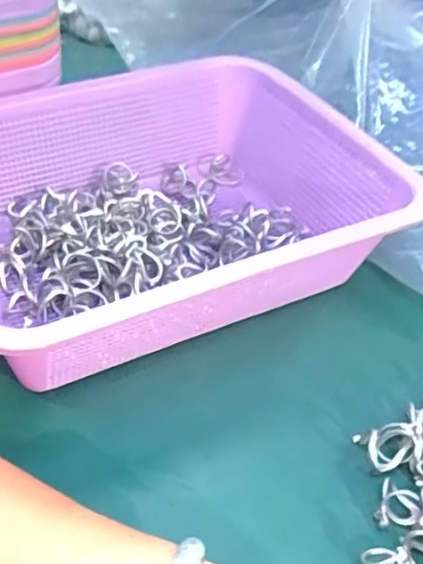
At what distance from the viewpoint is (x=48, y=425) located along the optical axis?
0.344 m

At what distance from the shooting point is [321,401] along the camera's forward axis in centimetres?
38.5

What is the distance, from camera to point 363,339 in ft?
1.413

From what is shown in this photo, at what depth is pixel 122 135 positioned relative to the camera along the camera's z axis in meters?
0.499

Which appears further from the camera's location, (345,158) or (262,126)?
(262,126)

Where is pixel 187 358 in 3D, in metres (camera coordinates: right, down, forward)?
(-0.016, 0.049, 0.391)

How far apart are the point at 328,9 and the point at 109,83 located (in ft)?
0.584

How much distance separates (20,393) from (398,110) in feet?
1.136

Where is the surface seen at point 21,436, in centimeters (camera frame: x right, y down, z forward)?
(-10.8, 8.8, 33.6)

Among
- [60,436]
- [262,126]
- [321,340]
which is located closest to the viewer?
[60,436]

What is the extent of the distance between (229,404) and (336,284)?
13.3 centimetres

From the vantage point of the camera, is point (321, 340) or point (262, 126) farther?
point (262, 126)

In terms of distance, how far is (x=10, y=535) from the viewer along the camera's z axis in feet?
0.745

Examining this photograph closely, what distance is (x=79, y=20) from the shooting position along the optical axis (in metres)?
0.719

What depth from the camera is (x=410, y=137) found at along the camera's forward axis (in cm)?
49.1

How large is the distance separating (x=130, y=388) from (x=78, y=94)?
220 millimetres

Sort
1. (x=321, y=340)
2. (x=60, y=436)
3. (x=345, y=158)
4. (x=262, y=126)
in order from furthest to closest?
(x=262, y=126) → (x=345, y=158) → (x=321, y=340) → (x=60, y=436)

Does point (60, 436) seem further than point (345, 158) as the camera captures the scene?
No

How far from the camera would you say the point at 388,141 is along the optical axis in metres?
0.489

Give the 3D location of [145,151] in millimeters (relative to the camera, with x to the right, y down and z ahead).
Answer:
(-54, -102, 515)

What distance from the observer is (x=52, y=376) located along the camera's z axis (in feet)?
1.139

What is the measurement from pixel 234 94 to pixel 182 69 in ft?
0.167

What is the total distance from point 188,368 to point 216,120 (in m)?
0.239
